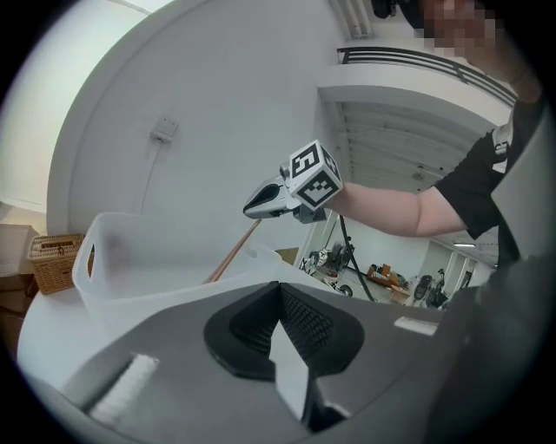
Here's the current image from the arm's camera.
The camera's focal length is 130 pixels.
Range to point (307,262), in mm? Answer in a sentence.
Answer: The range from the camera to point (307,262) is 2858 millimeters.
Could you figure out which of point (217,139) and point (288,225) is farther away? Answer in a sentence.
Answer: Between point (217,139) and point (288,225), the greater distance from the camera belongs to point (288,225).
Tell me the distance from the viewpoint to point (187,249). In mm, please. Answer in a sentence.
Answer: The z-distance from the camera to point (187,249) is 554 millimeters.
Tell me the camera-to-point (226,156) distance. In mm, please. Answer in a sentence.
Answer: The camera is separated from point (226,156) by 591 millimeters.
